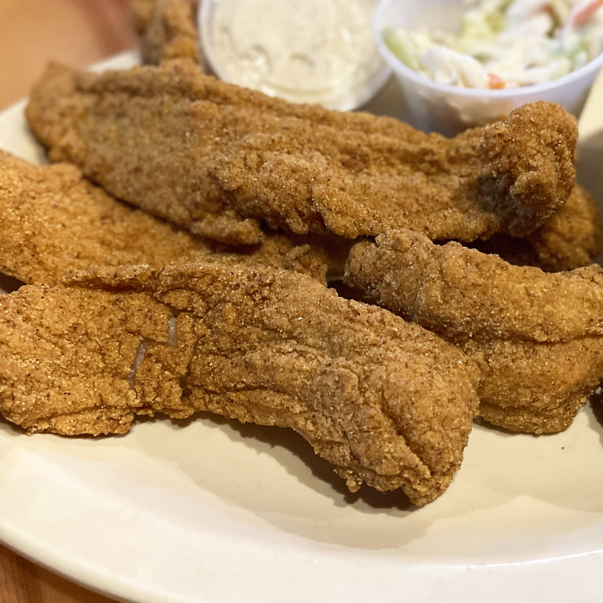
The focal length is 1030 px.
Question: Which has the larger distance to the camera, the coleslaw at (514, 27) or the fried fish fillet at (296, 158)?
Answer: The coleslaw

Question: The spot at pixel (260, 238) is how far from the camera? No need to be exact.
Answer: Roughly 28 cm

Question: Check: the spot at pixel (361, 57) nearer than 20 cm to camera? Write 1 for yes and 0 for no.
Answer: 0

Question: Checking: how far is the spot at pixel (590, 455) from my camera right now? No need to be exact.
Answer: Roughly 26 cm

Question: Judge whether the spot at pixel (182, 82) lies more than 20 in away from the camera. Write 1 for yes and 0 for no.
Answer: 0

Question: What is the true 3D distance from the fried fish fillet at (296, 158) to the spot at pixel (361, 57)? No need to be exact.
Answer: Roughly 9 cm

